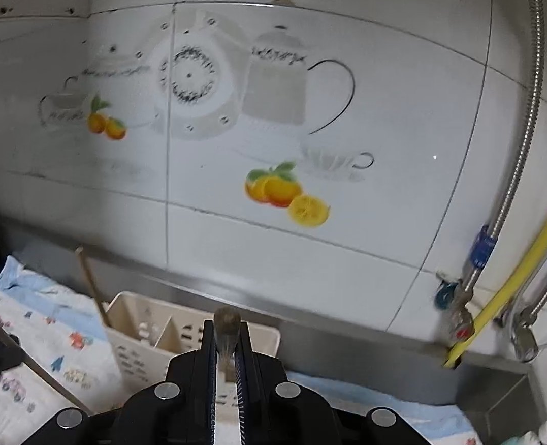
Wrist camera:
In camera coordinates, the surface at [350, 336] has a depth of 15.6 inches.
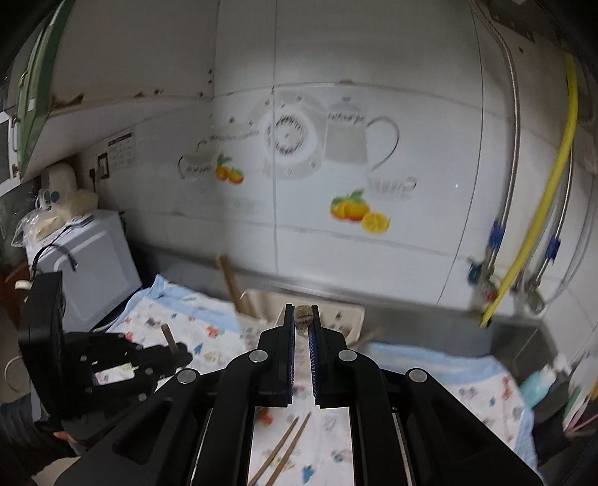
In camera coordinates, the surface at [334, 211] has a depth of 14.7 inches.
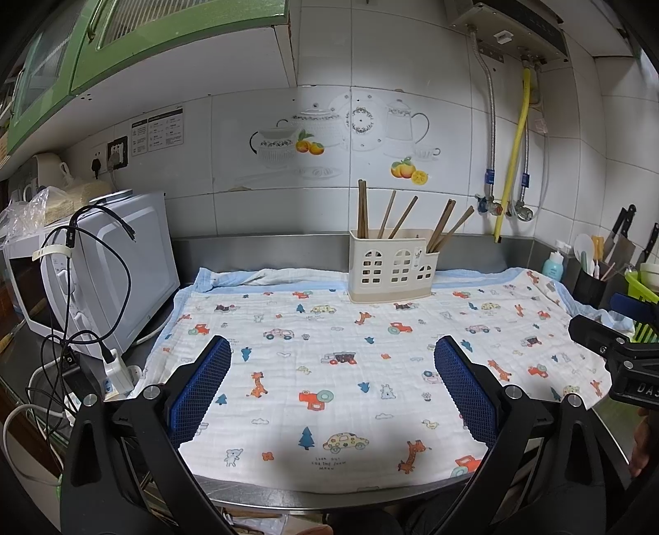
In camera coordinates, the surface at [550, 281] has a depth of 20.4 inches.
